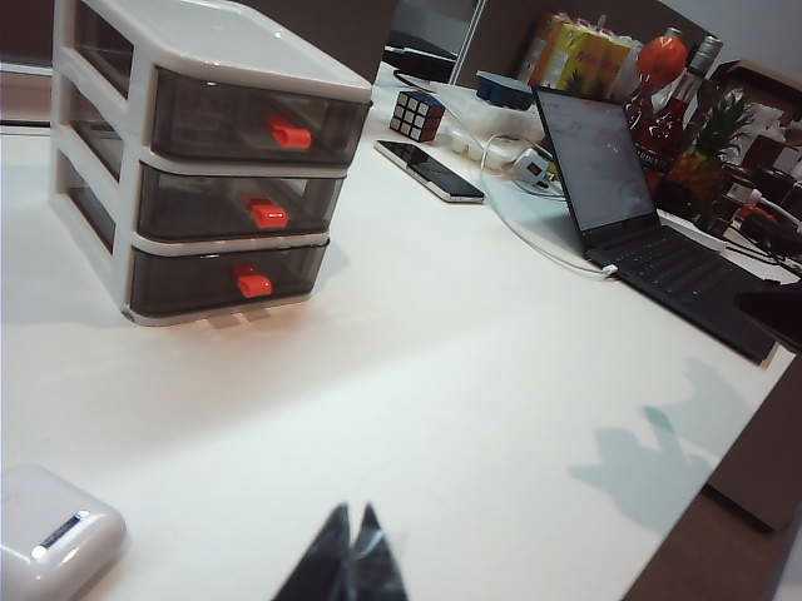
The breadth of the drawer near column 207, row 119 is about 37 millimeters.
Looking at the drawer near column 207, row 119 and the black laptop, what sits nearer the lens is the drawer.
